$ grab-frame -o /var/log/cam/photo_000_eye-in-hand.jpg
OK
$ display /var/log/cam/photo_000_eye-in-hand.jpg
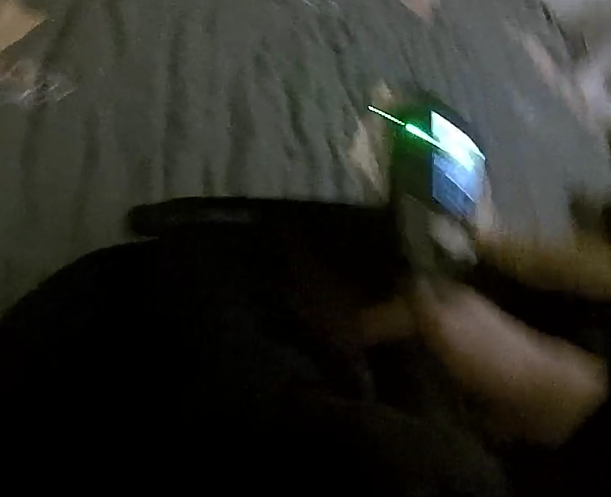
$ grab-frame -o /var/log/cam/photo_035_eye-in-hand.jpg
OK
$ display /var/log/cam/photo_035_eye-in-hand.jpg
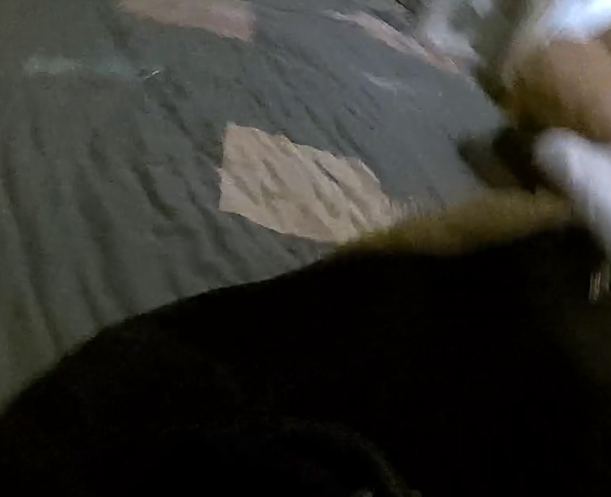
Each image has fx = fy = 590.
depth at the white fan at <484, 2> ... 163.9 centimetres
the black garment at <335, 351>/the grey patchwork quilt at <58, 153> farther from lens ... the grey patchwork quilt
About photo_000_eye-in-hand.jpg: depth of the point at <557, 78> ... 124.2 centimetres
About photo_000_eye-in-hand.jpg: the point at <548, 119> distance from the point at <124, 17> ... 80.4 centimetres
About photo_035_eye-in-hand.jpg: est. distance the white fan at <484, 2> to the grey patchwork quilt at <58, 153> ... 151.0 centimetres
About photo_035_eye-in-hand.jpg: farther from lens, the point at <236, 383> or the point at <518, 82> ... the point at <518, 82>
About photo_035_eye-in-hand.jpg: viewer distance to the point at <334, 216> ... 59.2 centimetres
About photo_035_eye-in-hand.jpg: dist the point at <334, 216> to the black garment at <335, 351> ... 26.1 centimetres
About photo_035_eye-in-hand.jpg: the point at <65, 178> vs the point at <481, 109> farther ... the point at <481, 109>
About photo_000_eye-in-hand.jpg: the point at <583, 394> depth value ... 27.0 centimetres
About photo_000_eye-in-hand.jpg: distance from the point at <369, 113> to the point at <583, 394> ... 42.4 centimetres
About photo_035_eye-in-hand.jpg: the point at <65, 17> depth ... 75.3 centimetres
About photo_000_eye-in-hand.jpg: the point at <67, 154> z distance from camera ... 36.9 centimetres
